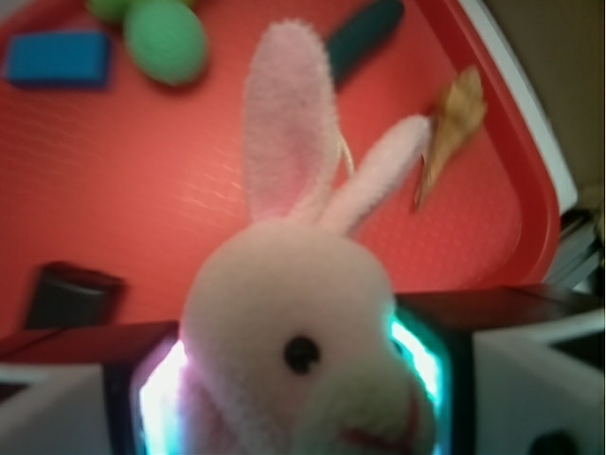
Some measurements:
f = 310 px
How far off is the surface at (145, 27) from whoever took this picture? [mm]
143mm.
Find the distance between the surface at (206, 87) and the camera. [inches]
Maybe 7.1in.
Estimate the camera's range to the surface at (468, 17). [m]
The surface at (468, 17) sits about 0.181m away.
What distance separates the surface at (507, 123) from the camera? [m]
I'd estimate 0.186m.
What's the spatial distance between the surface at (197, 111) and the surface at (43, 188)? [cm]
roughly 10.0cm
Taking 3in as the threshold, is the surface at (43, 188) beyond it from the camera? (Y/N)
Y
